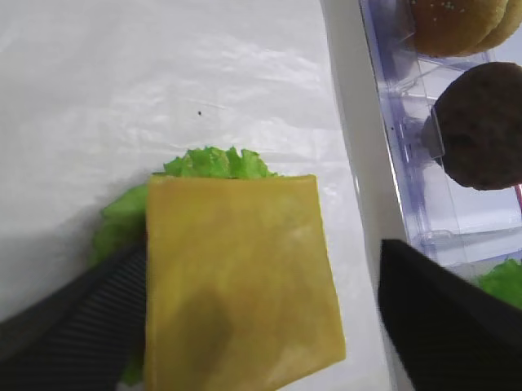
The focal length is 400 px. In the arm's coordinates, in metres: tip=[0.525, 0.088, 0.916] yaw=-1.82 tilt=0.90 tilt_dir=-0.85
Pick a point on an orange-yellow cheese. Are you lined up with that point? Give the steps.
Orange-yellow cheese: pixel (236, 276)
Where the gripper would land if lowered vertically: (210, 277)
Gap right in the picture ≈ 0.011 m
Gap up in the picture ≈ 0.001 m
Picture right, in the arm's axes = (cos(yaw), sin(yaw)) = (cos(-1.82), sin(-1.82)) = (-0.247, -0.969)
Picture up, in the arm's axes = (-sin(yaw), cos(yaw)) = (0.969, -0.247)
Move = gap right × picture right + gap up × picture up = 0.011 × (-0.247, -0.969) + 0.001 × (0.969, -0.247) = (-0.002, -0.011) m
New position = tip + move = (0.525, 0.088) + (-0.002, -0.011) = (0.523, 0.077) m
Length of the move = √((-0.002)² + (-0.011)²) = 0.011 m
Lined up (within 0.02 m)? 0.011 < 0.02, so yes
